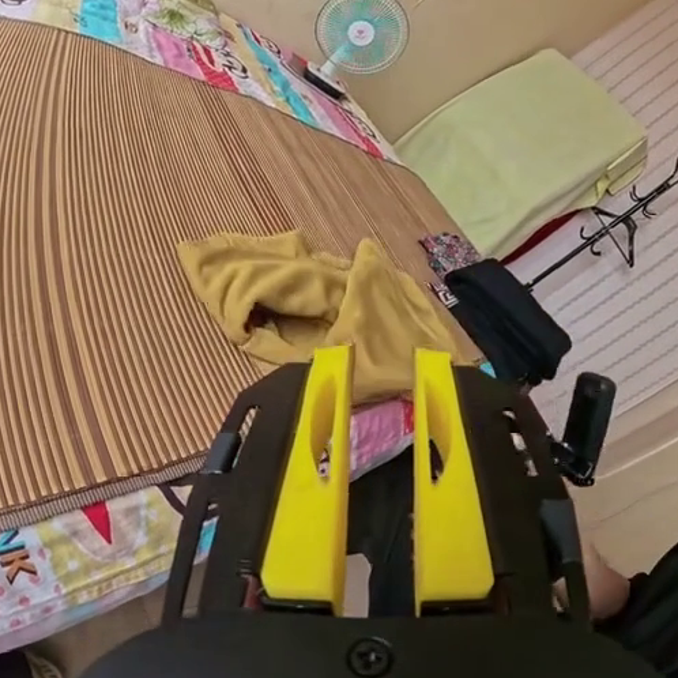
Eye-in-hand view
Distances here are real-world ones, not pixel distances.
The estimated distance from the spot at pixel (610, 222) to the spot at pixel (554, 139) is 0.6 m.
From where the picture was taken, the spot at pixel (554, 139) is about 1.9 m away.
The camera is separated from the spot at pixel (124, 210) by 0.4 m.
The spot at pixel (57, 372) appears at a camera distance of 0.3 m.
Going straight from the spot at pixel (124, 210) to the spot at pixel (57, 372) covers 0.2 m.
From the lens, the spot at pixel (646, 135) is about 1.6 m away.
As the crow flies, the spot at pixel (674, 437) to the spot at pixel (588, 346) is 1.1 m.
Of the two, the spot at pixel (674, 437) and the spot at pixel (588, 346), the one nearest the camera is the spot at pixel (674, 437).
